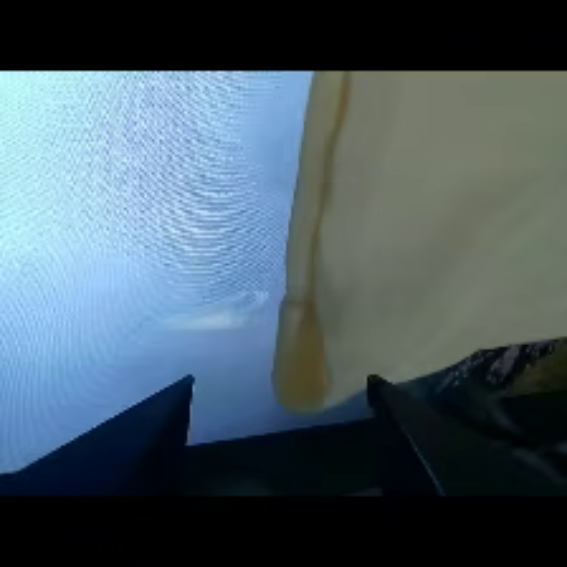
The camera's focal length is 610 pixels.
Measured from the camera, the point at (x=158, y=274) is 170 mm away.
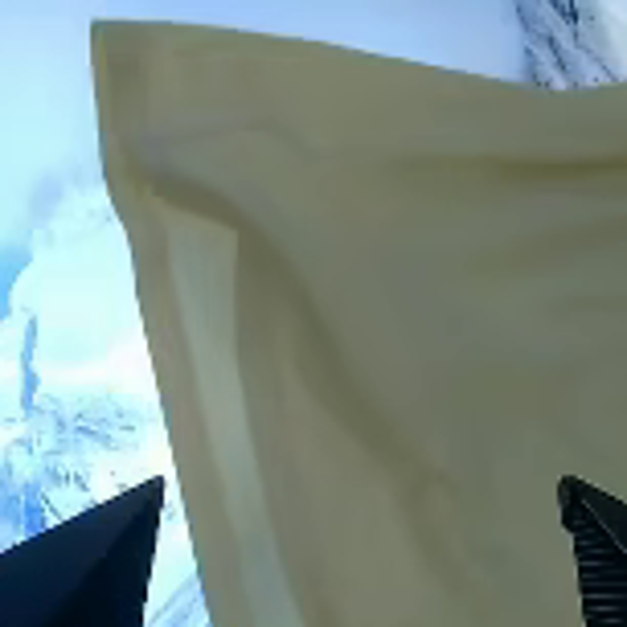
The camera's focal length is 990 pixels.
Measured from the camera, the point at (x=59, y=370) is 470 mm away.
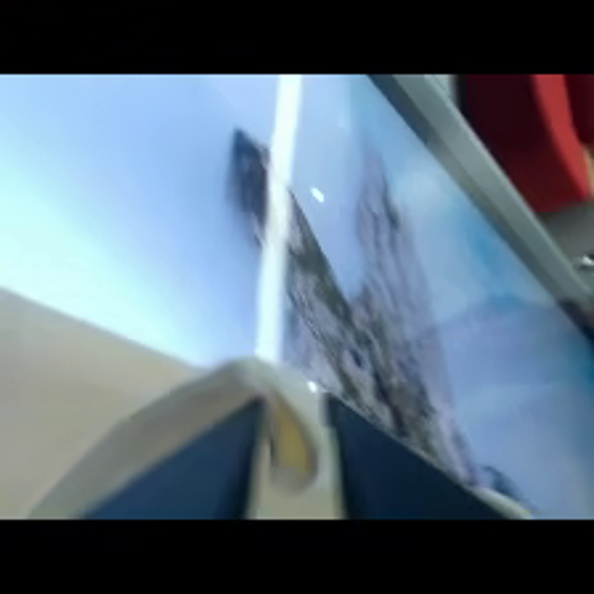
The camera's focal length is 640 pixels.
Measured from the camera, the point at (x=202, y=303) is 386 mm away.
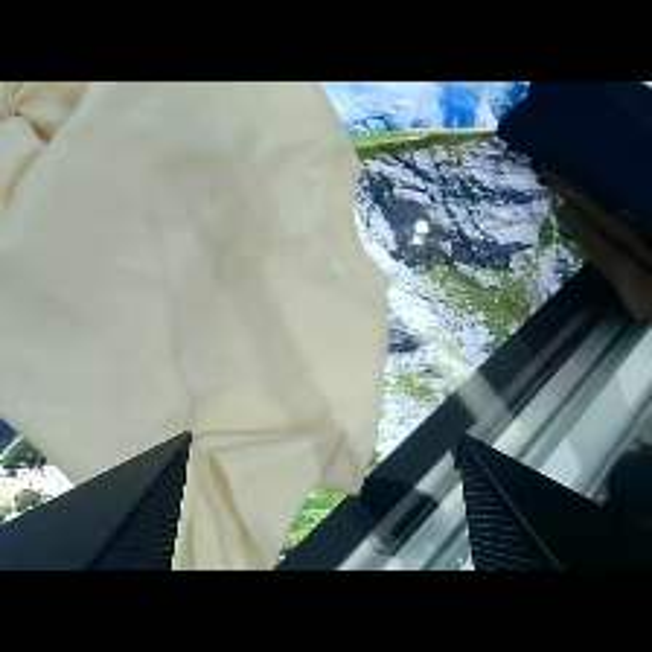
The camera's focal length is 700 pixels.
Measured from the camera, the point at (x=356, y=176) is 703 mm away.
